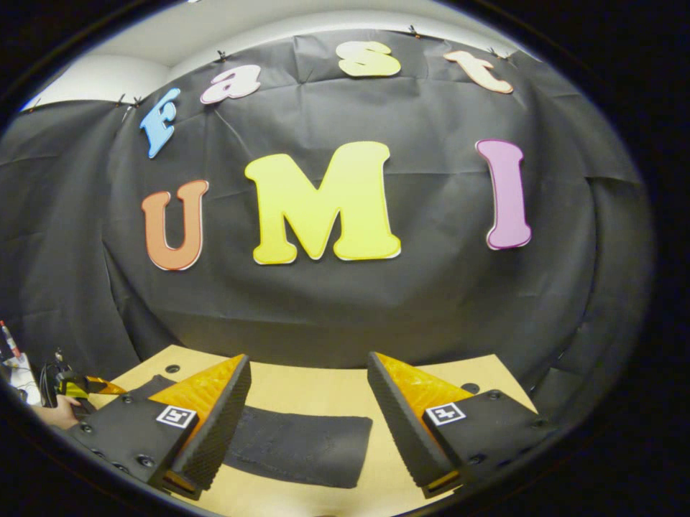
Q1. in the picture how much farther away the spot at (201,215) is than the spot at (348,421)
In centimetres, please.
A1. about 24.3 centimeters

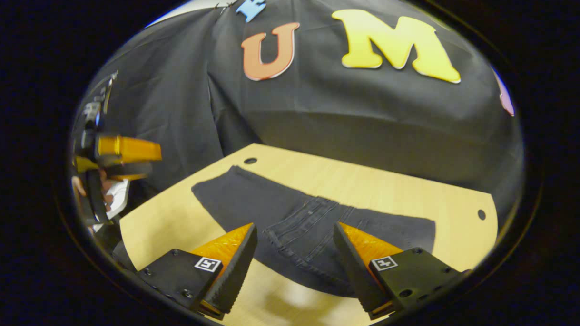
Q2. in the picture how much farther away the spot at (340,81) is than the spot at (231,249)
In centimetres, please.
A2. about 31.1 centimeters

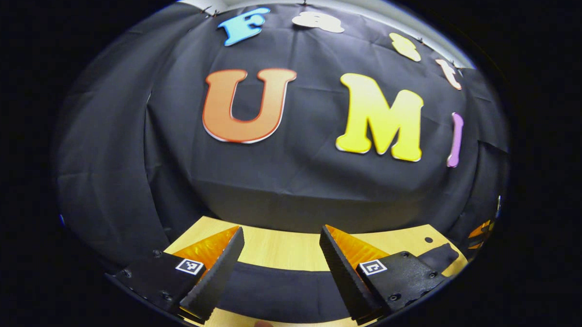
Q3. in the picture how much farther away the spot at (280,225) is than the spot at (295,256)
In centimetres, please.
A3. about 9.1 centimeters

